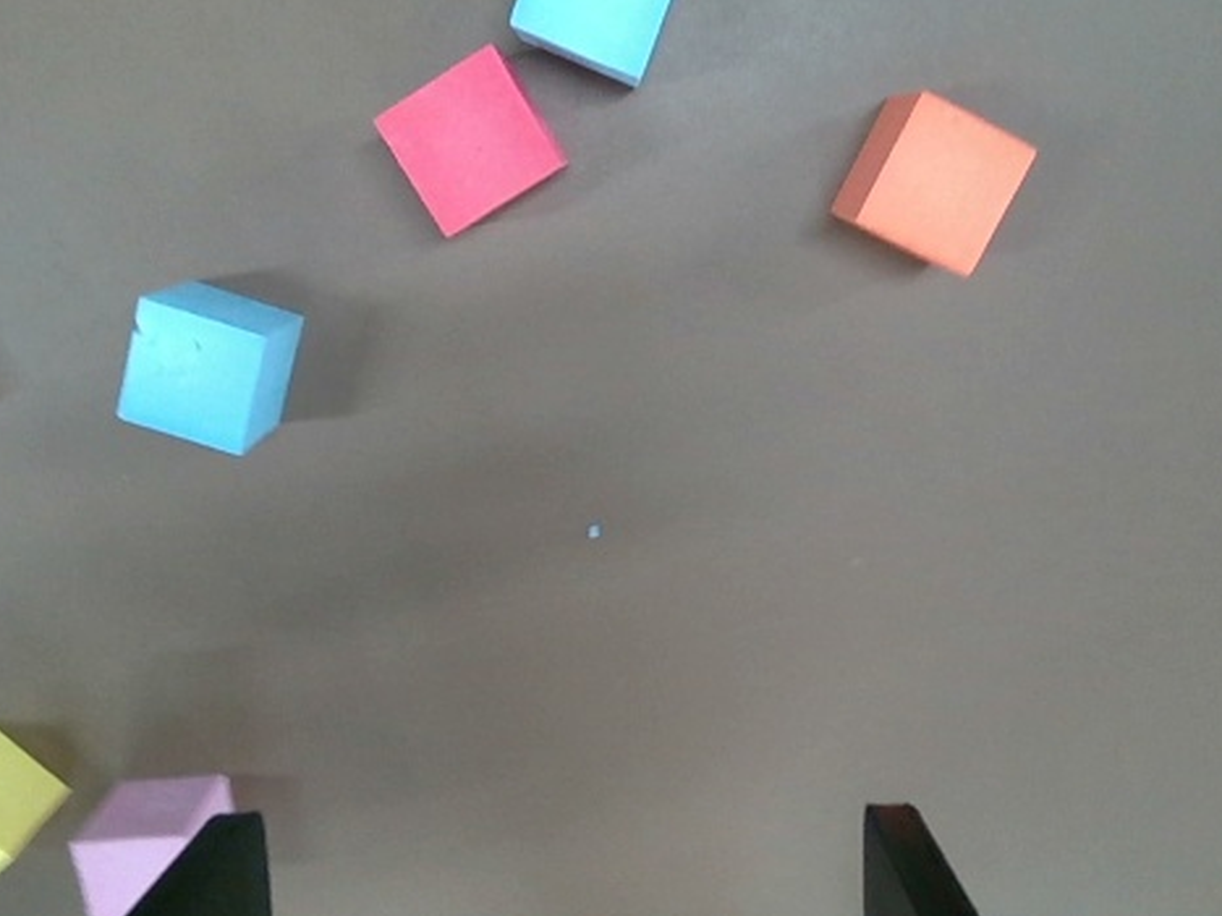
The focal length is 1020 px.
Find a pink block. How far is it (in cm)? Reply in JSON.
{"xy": [467, 137], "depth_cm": 43.9}
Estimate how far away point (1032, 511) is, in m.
0.56
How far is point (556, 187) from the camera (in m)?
0.50
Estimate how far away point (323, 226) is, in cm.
50.7
